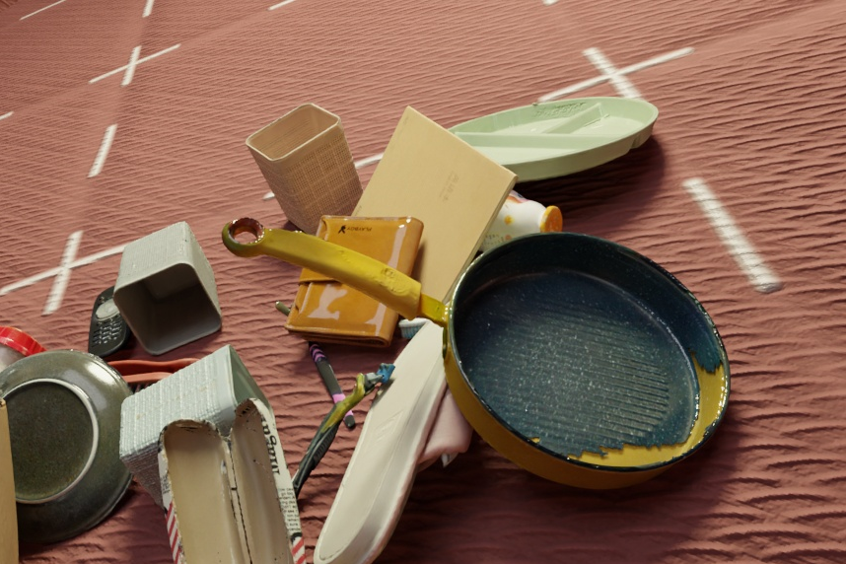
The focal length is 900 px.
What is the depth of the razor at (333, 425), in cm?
72.2
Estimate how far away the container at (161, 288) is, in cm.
96.8
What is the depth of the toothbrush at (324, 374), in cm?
83.3
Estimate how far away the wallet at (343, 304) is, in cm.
85.1
